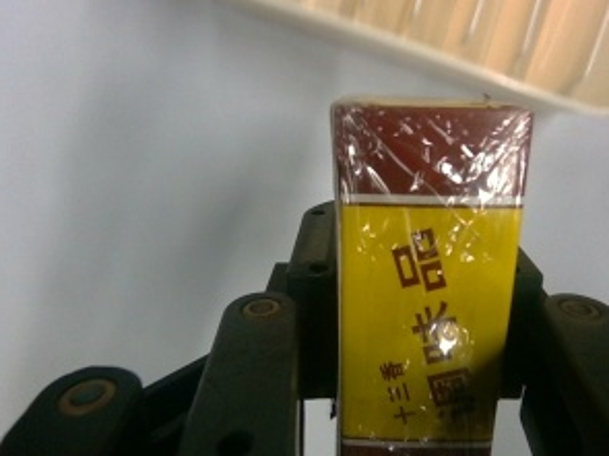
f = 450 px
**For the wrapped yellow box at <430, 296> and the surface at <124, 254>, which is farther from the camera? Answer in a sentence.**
Of the wrapped yellow box at <430, 296> and the surface at <124, 254>, the more remote from the camera is the surface at <124, 254>.

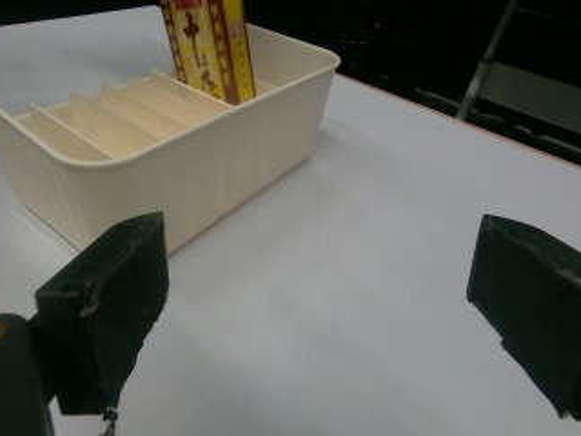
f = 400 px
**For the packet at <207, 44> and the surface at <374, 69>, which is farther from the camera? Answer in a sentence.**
Of the packet at <207, 44> and the surface at <374, 69>, the more remote from the camera is the surface at <374, 69>.

